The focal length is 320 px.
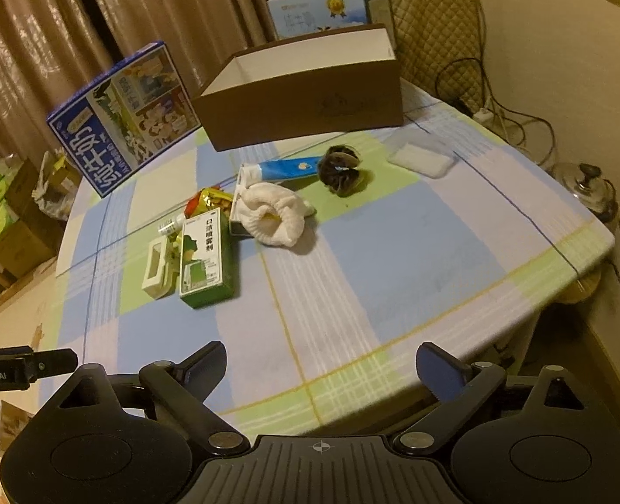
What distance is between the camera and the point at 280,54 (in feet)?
2.061

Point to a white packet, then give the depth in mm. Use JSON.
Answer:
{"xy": [420, 160], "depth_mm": 424}

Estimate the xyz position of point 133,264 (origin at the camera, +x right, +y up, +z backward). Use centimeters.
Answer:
(-27.0, -1.7, -44.8)

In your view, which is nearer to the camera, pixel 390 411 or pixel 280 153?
pixel 390 411

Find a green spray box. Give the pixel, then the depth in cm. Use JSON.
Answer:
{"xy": [205, 259], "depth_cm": 35.8}

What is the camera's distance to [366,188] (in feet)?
1.364

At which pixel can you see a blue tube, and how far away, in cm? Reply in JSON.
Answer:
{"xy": [285, 169], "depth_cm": 43.8}

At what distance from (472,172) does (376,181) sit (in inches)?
5.20

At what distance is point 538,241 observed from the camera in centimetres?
29.7

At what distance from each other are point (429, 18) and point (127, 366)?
3.569ft

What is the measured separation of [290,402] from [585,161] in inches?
36.44

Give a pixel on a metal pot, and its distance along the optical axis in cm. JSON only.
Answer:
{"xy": [586, 188], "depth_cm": 49.5}

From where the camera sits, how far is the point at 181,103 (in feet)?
2.010

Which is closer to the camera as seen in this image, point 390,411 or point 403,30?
point 390,411

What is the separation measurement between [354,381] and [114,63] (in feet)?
5.915

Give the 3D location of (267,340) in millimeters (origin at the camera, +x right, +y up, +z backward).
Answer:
(-42, -86, -312)

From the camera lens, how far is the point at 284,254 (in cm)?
37.9

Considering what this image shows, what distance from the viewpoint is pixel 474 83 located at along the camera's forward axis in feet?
2.954

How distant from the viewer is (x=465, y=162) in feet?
1.324

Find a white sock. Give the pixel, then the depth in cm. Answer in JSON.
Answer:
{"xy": [274, 219], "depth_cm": 36.8}

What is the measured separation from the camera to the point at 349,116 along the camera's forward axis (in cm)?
49.2

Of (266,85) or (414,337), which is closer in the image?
(414,337)

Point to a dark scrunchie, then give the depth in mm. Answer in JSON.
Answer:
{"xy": [342, 171], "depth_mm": 408}
